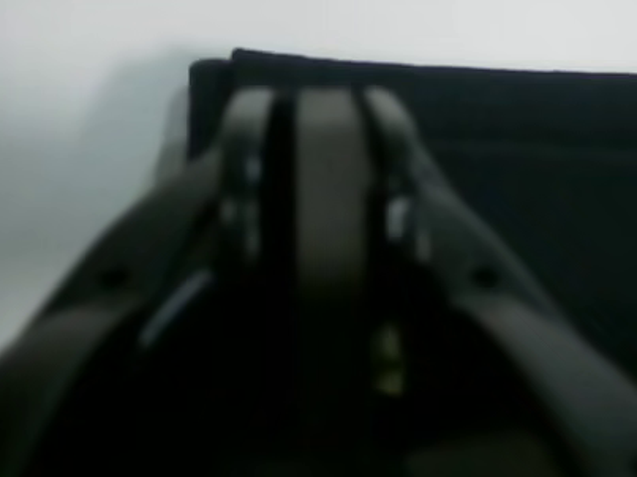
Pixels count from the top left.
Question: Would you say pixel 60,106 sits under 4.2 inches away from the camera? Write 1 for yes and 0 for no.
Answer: 0

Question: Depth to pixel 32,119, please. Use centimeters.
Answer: Somewhere near 21.9 centimeters.

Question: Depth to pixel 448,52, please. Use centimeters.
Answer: The depth is 21.3 centimeters.

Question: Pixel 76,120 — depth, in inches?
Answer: 8.6 inches.

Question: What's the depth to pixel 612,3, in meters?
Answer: I'd estimate 0.211 meters.

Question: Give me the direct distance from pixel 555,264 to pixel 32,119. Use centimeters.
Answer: About 13.4 centimeters, straight-line.

